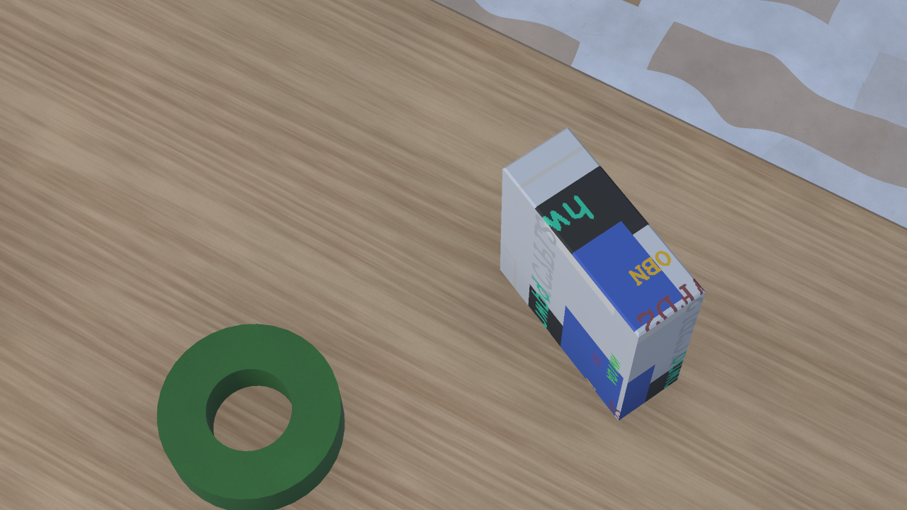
Question: Estimate the distance that separates the box at (596, 273) and the spot at (528, 296). Reply in plain English.
Answer: Just about 3.4 inches.

Question: If I'm looking through this camera, how far away is the box at (596, 273)? Reply in plain English.
Answer: Its depth is about 21.6 inches.

Question: Camera-to-spot at (557, 335) range? Reply in plain English.
Answer: 24.7 inches, roughly.

